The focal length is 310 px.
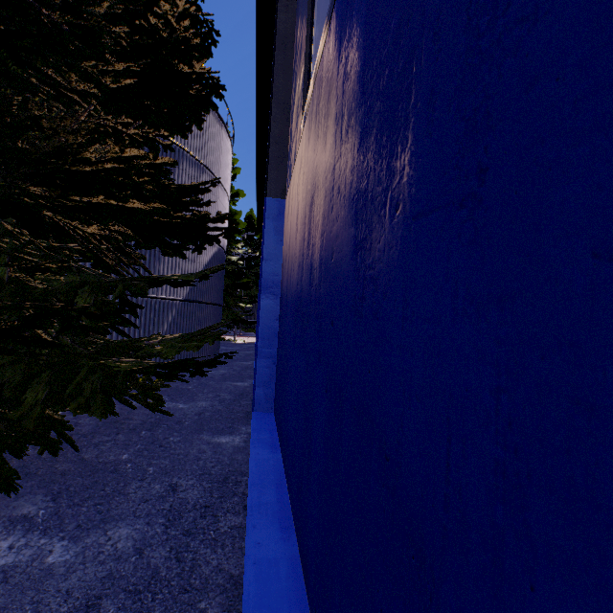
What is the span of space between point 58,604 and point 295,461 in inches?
83.7

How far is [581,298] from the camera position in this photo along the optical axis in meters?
0.50

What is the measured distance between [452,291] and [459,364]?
20cm

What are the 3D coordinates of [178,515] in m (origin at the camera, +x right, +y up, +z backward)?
(-1.41, -2.31, -3.38)

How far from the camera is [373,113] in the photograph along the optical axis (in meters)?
1.56

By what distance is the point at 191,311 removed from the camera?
530 inches

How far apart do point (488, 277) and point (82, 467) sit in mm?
5549

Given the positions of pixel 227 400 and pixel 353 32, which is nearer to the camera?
pixel 353 32

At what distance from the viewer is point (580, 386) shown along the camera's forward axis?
50 centimetres

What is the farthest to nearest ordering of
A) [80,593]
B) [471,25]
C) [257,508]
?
1. [257,508]
2. [80,593]
3. [471,25]

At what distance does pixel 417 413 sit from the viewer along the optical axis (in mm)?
978

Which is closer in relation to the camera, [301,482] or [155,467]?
[301,482]

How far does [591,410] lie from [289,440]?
154 inches

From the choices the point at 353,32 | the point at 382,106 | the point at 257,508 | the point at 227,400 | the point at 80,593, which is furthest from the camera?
the point at 227,400

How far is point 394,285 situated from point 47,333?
3787 mm

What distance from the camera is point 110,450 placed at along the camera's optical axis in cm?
485

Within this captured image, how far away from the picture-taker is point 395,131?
4.18ft

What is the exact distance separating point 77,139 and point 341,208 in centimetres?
192

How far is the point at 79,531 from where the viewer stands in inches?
121

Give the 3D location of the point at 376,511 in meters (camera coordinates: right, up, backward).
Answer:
(0.28, -0.83, -1.23)

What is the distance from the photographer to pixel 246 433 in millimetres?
5867

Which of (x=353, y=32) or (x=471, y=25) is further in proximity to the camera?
(x=353, y=32)

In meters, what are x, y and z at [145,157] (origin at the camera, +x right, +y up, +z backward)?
(-1.30, 1.20, -2.46)
